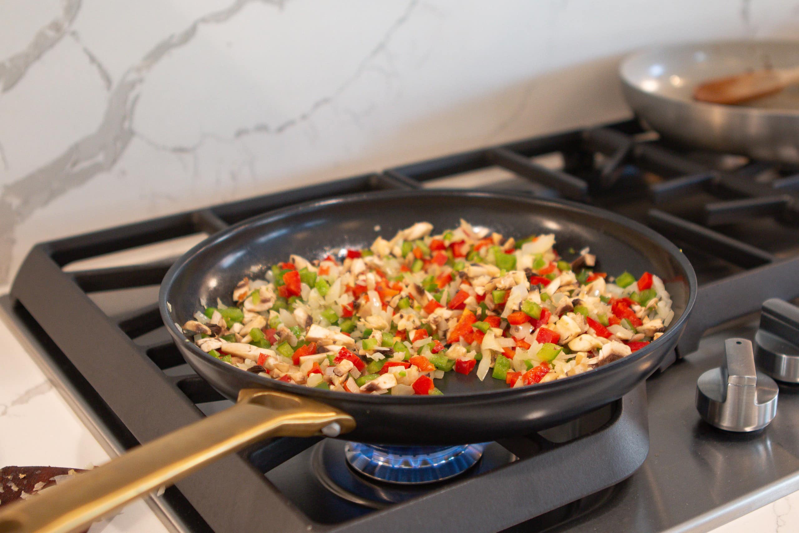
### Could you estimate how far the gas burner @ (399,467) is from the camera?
It's roughly 0.599 m from the lens.

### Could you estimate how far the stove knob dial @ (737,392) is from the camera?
It's roughly 0.602 m from the lens.

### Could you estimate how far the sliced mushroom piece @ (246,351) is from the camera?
It's roughly 0.612 m from the lens.

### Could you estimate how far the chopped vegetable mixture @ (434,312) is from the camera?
It's roughly 0.664 m from the lens.

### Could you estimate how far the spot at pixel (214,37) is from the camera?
It's roughly 0.842 m from the lens.

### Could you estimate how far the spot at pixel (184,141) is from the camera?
It's roughly 0.866 m from the lens.

